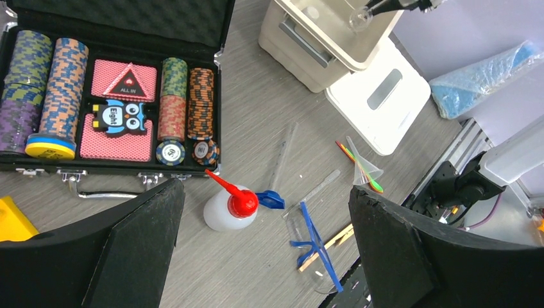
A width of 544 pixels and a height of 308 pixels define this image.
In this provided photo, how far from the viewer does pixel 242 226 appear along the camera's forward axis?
14.10 inches

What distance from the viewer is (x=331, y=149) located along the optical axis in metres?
0.573

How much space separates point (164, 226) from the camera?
0.120 m

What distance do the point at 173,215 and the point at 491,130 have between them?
95.0 centimetres

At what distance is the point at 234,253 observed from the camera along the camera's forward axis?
0.441 metres

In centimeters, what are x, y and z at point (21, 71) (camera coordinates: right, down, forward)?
(-32.6, -10.8, 35.8)

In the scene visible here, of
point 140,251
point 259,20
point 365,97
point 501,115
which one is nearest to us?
point 140,251

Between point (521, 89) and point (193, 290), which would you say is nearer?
point (193, 290)

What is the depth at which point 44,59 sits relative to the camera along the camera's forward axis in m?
0.378

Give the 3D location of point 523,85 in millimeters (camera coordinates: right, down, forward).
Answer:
(619, -170, 676)

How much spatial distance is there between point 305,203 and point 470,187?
1.093 ft

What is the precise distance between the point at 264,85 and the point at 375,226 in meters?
0.476

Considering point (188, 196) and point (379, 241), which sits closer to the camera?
point (379, 241)

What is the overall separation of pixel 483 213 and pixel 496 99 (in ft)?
1.004

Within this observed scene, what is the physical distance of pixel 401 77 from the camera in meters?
0.703

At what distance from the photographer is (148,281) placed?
4.15 inches

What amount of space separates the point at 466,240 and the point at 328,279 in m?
0.466

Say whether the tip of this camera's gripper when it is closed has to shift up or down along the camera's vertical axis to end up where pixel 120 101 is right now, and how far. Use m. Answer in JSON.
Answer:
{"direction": "up", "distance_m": 0.097}

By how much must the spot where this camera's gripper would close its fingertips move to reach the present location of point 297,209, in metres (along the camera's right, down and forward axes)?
(0.049, 0.081, 0.355)

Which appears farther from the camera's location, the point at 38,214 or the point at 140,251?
the point at 38,214

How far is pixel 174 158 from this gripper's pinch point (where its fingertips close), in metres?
0.303

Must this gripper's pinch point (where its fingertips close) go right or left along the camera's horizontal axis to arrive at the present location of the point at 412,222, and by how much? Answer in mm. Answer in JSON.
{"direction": "right", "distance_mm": 49}

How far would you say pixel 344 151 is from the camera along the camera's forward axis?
1.898 ft

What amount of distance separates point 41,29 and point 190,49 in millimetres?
204

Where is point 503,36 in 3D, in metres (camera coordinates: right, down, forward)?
(0.542, -0.277, 0.643)

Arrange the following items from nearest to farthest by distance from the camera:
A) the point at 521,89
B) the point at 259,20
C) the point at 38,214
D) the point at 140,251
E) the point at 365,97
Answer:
the point at 140,251
the point at 38,214
the point at 259,20
the point at 365,97
the point at 521,89

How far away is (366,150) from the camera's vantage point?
0.608m
